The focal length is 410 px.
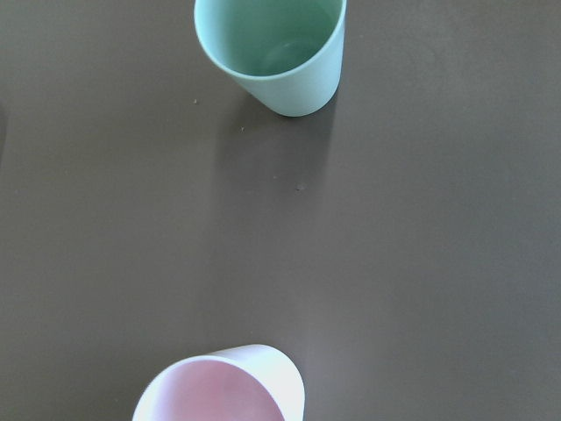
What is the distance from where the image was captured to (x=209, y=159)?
0.926 feet

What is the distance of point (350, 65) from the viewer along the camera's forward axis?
268 millimetres

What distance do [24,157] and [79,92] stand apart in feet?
0.222

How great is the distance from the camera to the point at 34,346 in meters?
0.294

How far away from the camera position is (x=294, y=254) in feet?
0.854

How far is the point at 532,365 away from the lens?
0.223 meters

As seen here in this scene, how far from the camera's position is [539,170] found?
0.770ft

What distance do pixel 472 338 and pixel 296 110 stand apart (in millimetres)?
170

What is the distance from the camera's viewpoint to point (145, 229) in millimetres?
286

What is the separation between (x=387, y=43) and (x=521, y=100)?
88 mm

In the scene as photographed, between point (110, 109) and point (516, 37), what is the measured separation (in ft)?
0.922

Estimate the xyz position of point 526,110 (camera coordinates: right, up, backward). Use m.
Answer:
(0.145, 0.059, -0.240)

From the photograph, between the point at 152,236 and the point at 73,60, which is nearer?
the point at 152,236

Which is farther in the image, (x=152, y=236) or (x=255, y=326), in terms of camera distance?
(x=152, y=236)

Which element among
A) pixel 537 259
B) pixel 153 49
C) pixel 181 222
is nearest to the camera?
pixel 537 259

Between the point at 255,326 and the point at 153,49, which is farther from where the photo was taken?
the point at 153,49

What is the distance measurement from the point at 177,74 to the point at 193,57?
0.66 inches

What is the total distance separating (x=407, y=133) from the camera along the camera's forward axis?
0.254 m

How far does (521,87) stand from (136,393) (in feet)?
1.029

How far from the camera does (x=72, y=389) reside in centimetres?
28.3

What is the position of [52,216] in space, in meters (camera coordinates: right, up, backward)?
(-0.173, -0.005, -0.305)

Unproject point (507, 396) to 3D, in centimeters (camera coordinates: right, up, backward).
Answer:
(12.5, -10.4, -22.4)

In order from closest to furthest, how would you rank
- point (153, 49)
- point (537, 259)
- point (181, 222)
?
1. point (537, 259)
2. point (181, 222)
3. point (153, 49)
